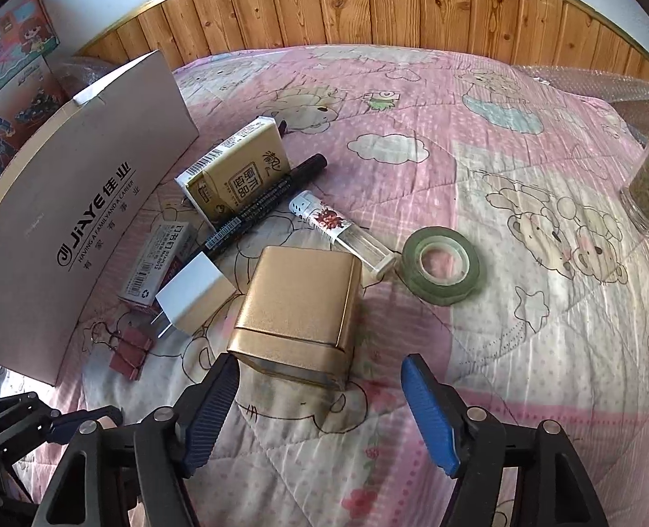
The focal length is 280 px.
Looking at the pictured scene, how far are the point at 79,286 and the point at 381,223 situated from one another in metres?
0.253

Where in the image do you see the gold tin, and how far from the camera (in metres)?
(297, 306), 0.116 metres

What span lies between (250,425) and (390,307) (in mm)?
101

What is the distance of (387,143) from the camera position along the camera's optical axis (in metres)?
0.232

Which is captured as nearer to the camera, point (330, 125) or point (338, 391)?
point (338, 391)

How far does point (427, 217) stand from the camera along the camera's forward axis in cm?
18.4

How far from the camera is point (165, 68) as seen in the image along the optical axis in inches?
7.67

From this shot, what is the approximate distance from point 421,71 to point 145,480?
477mm

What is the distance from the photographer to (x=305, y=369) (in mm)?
104

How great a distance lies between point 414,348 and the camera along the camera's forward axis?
13.9 centimetres

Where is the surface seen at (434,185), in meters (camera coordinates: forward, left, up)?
(0.200, -0.084, 0.060)

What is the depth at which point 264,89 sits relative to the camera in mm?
338

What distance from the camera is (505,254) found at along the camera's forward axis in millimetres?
161

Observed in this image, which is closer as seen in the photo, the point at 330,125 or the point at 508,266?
the point at 508,266

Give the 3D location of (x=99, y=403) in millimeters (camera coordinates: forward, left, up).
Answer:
(139, 167, -100)

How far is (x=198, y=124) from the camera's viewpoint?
1.014 feet

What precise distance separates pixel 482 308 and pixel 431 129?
183 millimetres

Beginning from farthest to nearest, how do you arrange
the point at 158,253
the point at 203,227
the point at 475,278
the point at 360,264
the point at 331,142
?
the point at 331,142, the point at 203,227, the point at 158,253, the point at 475,278, the point at 360,264
